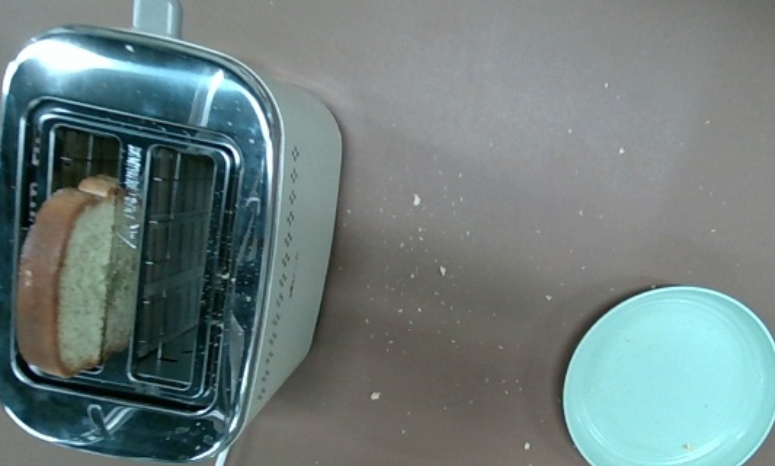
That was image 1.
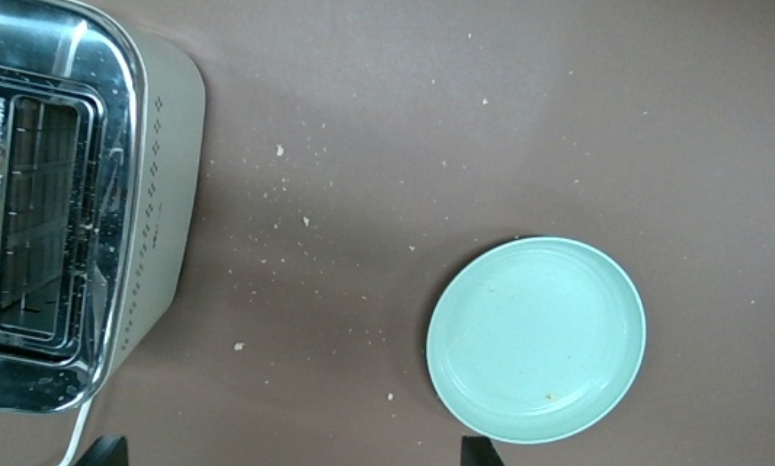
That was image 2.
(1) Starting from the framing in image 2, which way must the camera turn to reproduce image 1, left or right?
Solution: left
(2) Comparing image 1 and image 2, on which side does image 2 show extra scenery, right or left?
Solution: right
